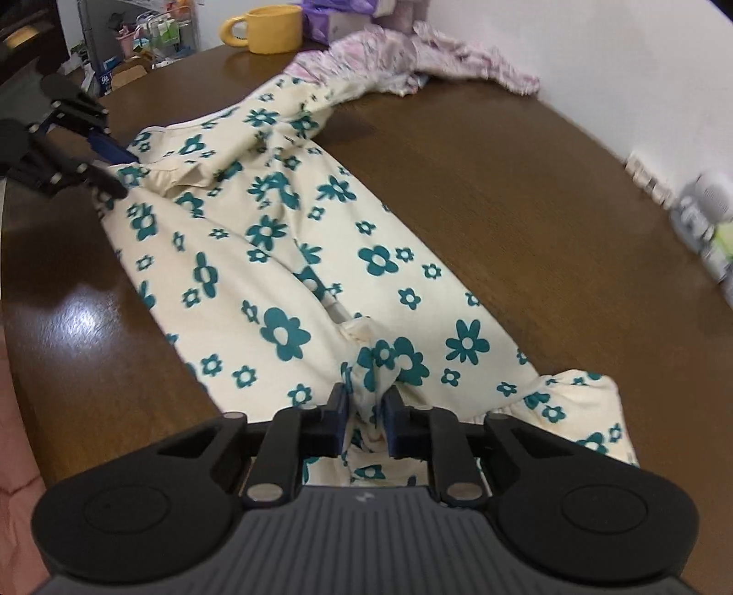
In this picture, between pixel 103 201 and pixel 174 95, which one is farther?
pixel 174 95

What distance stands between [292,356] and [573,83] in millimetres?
590

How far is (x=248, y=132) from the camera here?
0.255 meters

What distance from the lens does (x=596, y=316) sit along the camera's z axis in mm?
244

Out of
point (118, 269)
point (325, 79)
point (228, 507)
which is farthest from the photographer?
point (325, 79)

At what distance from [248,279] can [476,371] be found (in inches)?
5.58

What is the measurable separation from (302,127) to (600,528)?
332 mm

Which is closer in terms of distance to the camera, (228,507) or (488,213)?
(228,507)

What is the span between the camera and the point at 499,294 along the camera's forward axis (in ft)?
0.788

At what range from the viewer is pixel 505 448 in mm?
71

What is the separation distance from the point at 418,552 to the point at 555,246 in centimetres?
30.1

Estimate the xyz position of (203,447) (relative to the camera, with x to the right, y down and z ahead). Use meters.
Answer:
(-0.042, 0.034, 0.076)

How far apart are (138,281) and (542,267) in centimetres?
31.5

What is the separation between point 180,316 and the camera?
0.643ft

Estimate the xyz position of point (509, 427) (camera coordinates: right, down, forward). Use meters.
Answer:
(0.038, 0.031, 0.083)

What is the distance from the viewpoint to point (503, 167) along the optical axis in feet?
1.047

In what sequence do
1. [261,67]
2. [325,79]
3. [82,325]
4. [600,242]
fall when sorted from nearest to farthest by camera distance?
1. [82,325]
2. [600,242]
3. [325,79]
4. [261,67]

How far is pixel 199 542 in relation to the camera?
40mm

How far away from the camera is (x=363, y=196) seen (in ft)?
0.826

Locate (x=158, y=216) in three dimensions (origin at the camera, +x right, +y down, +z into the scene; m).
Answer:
(-0.157, -0.072, 0.214)

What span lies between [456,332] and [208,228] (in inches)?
7.04

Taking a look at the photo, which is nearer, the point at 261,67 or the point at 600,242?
the point at 600,242

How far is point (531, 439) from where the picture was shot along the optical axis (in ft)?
0.252
